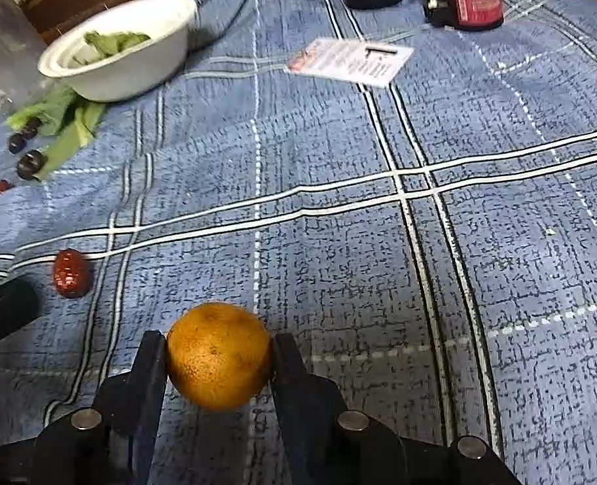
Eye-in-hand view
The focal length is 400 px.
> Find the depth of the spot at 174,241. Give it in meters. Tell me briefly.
The distance between the lens and the spot at 174,241 is 0.20 meters.
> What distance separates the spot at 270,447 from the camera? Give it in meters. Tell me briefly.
In this image, the depth of the spot at 270,447 is roughly 0.13 meters.
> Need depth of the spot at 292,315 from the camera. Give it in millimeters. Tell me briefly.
The spot at 292,315 appears at a camera distance of 157 millimeters.
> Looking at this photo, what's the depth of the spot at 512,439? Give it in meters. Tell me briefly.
The camera is separated from the spot at 512,439 by 0.11 meters.
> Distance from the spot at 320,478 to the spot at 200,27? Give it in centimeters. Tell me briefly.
Straight-line distance, the spot at 200,27 to the spot at 320,478: 42 centimeters.
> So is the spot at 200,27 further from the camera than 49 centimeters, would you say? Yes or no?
no
